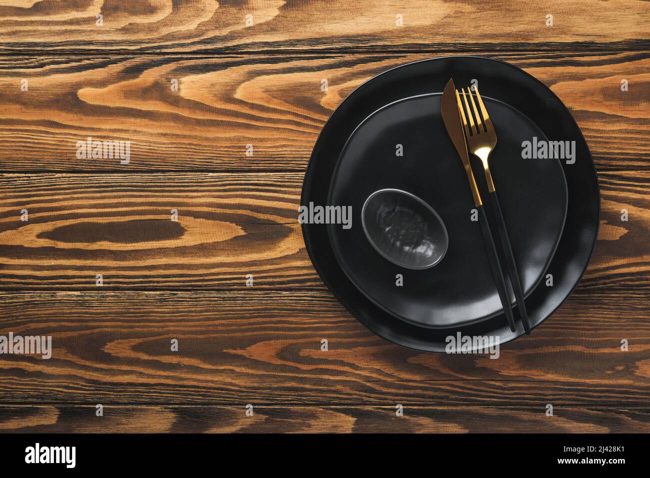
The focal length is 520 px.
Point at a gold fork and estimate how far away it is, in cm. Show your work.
Position in the image: (483, 149)
Edge pixels: (467, 89), (528, 333)
Apparent span = sqrt((528 - 467)^2 + (333 - 89)^2) = 252 px
Physical span: about 22.6 cm
Distance = focal length * physical span / apparent span = 520 * 22.6 / 252 = 46.6 cm
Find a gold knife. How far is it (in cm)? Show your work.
Position in the image: (461, 149)
Edge pixels: (448, 82), (514, 330)
Apparent span = sqrt((514 - 448)^2 + (330 - 82)^2) = 257 px
Physical span: about 23.1 cm
Distance = focal length * physical span / apparent span = 520 * 23.1 / 257 = 46.7 cm
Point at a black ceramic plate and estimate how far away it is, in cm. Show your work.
Position in the image: (491, 88)
Edge pixels: (303, 192), (597, 186)
Apparent span = sqrt((597 - 303)^2 + (192 - 186)^2) = 294 px
Physical span: about 26.7 cm
Distance = focal length * physical span / apparent span = 520 * 26.7 / 294 = 47.2 cm
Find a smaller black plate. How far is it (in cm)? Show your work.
Position in the image: (452, 205)
Edge pixels: (335, 173), (554, 246)
Apparent span = sqrt((554 - 335)^2 + (246 - 173)^2) = 231 px
Physical span: about 21.2 cm
Distance = focal length * physical span / apparent span = 520 * 21.2 / 231 = 47.7 cm
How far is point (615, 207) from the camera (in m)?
0.494
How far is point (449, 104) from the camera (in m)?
0.464
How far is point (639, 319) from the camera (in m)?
0.497
